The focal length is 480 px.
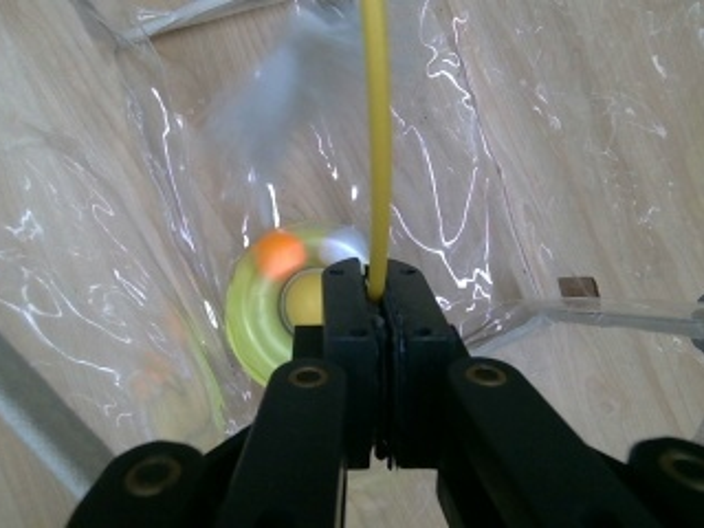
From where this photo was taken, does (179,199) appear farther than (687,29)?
No

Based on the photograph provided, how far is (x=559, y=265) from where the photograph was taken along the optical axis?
0.303m

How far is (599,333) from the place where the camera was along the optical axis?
12.08 inches

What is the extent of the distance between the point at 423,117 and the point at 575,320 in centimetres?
14.7

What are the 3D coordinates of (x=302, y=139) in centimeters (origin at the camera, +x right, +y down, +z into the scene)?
(-2.9, -7.3, 28.0)

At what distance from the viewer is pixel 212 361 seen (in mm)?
270

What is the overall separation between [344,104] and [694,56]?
0.236m

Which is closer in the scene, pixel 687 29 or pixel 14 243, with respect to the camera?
pixel 14 243

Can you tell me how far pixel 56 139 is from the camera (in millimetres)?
261

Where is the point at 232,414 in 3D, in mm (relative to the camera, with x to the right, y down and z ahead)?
(-69, 86, 271)

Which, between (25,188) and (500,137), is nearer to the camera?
(25,188)

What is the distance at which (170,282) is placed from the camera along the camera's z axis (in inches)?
10.54

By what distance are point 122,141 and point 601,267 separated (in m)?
0.300

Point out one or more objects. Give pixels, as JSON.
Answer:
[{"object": "toy", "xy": [249, 313]}, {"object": "ball", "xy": [280, 251]}, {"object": "thin yellow cord", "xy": [375, 133]}]

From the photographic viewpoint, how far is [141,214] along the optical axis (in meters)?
0.266

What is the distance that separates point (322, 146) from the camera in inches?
11.10

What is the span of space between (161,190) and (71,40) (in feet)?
0.327

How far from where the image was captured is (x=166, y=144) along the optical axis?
269 mm
